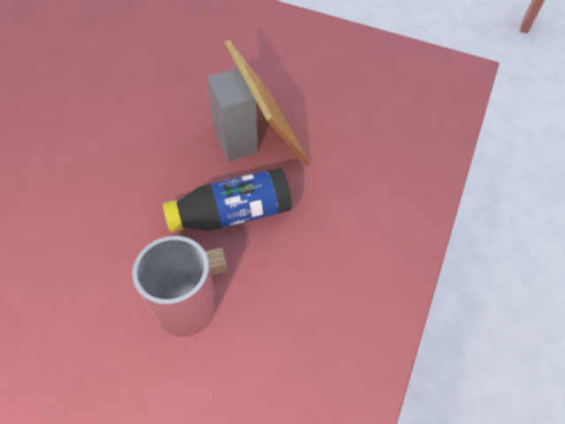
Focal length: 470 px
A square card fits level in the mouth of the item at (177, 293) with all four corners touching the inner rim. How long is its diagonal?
5.3 cm

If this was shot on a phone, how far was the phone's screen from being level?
34 degrees

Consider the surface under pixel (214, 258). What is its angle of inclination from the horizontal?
0 degrees

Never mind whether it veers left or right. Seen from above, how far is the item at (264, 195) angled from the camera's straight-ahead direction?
71 degrees

